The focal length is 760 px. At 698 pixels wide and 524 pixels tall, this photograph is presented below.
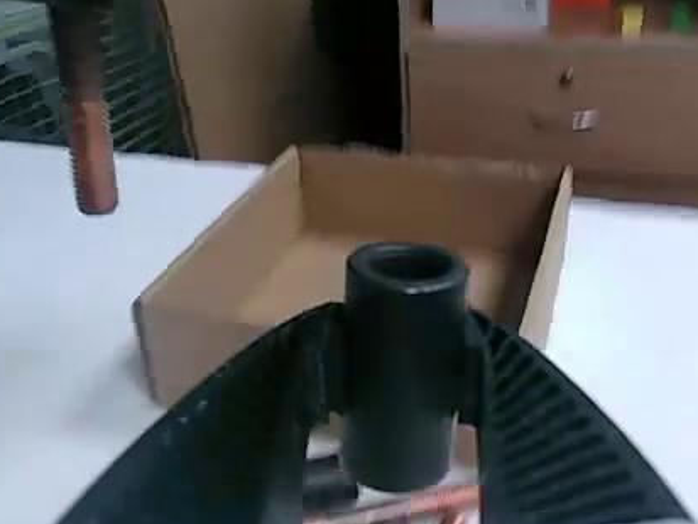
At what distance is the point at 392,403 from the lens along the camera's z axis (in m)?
0.128

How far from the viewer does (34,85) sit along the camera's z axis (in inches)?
45.38

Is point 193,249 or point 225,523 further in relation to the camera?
point 193,249

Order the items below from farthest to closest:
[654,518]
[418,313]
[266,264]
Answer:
[266,264] → [418,313] → [654,518]

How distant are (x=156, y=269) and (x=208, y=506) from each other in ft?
1.089

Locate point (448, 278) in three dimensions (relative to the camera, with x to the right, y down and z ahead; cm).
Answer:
(1.6, 0.3, 12.2)

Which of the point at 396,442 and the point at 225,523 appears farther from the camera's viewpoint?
the point at 396,442

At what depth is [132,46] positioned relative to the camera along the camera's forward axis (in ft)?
3.979

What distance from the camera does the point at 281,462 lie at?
3.88 inches

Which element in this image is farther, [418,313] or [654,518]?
[418,313]

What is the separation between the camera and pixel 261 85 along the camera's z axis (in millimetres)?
1407

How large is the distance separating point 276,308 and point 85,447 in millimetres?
112

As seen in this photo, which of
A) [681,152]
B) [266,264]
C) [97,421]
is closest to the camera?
[97,421]

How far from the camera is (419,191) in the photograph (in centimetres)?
42.8

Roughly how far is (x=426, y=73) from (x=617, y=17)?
325 millimetres

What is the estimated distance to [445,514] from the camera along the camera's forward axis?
10.36 inches

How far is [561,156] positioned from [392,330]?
44.69 inches

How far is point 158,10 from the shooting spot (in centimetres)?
114.0

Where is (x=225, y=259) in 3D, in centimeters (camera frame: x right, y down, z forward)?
(-5.8, -0.1, 37.2)

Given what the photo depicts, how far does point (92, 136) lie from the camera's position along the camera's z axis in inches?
7.50

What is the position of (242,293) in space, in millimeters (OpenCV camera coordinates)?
(-53, 15, 390)

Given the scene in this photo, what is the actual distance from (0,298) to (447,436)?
1.040 feet
